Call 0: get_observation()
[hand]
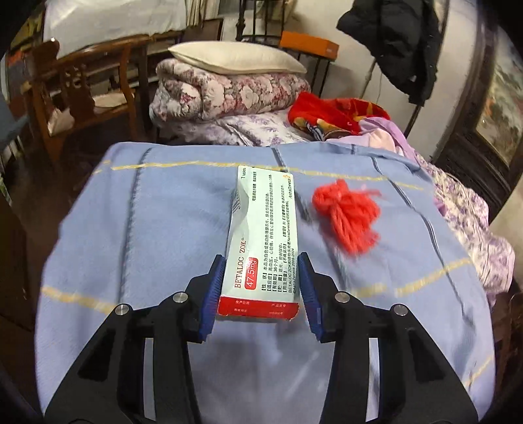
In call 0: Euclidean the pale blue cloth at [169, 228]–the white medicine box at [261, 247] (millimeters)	80
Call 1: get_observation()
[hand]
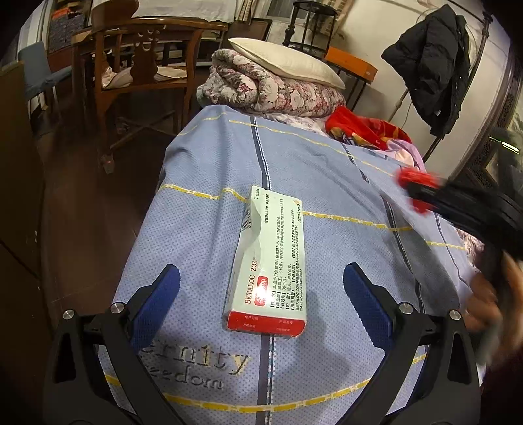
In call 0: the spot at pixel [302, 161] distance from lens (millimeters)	241
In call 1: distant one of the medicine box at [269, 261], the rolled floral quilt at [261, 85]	rolled floral quilt
